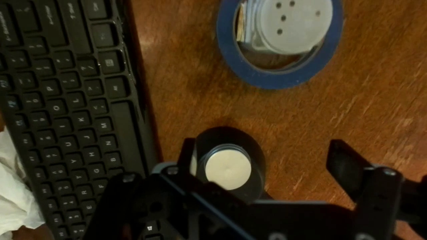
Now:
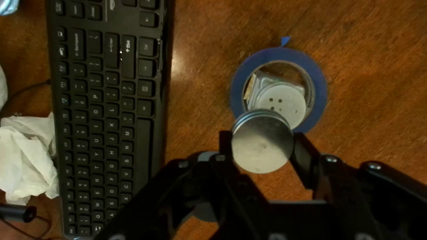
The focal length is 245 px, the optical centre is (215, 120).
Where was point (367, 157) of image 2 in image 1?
[405, 78]
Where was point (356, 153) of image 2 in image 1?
[389, 78]
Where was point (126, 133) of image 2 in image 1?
[103, 125]
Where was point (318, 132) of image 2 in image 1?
[338, 64]
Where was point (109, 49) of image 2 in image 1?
[48, 22]
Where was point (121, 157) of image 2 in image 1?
[105, 156]
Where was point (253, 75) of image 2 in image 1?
[242, 5]
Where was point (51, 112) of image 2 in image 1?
[4, 125]
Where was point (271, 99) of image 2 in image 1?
[278, 4]
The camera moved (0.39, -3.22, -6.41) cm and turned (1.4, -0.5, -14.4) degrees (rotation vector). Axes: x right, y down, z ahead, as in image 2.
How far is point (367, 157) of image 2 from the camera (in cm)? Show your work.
Match in image 1: (405, 78)
Lens distortion: small
Corrected for the turn = (405, 78) rotated by (-1.4, 0.5, 14.4) degrees = (412, 133)
Disparity in x = 412 - 367 = 45 px
Pixels from centre = 412 - 215 = 197 px
Depth = (focal length * move right - pixels from centre * move ahead) / disparity = (245 * 0.39 - 197 * (-6.41)) / 45 = (95.55 - (-1262.77)) / 45 = 1358.32 / 45 = 30.2 cm
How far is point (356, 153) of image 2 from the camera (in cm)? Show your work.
Match in image 1: (389, 78)
Lens distortion: small
Corrected for the turn = (389, 78) rotated by (-1.4, 0.5, 14.4) degrees = (396, 129)
Disparity in x = 396 - 356 = 40 px
Pixels from centre = 396 - 215 = 181 px
Depth = (focal length * move right - pixels from centre * move ahead) / disparity = (245 * 0.39 - 181 * (-6.41)) / 40 = (95.55 - (-1160.21)) / 40 = 1255.76 / 40 = 31.4 cm
